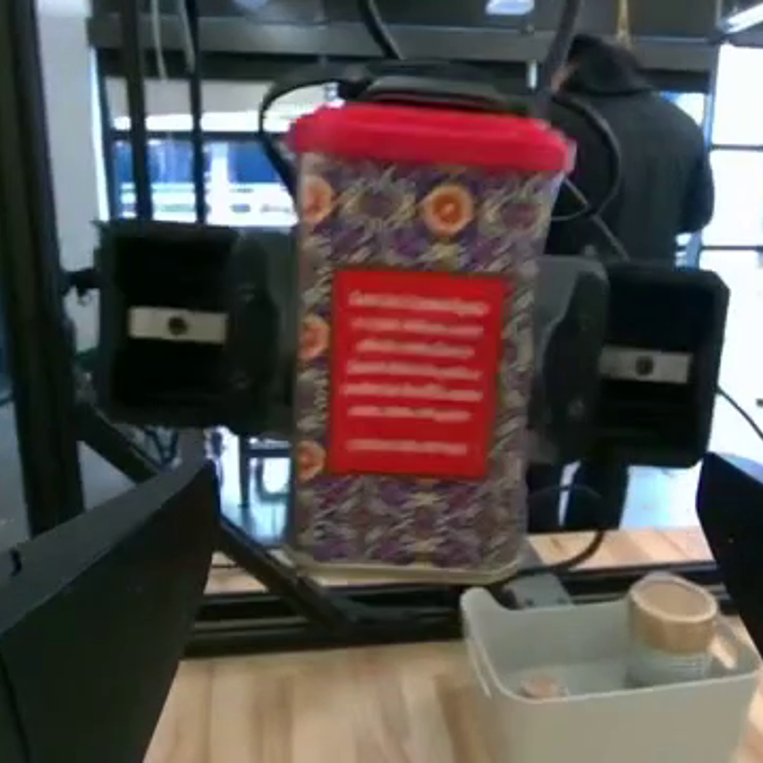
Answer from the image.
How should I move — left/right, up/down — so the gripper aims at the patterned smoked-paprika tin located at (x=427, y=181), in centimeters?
Shift it 0.8cm to the left and 4.6cm up.
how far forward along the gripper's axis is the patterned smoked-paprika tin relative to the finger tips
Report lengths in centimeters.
Roughly 1.7cm ahead of the tips.
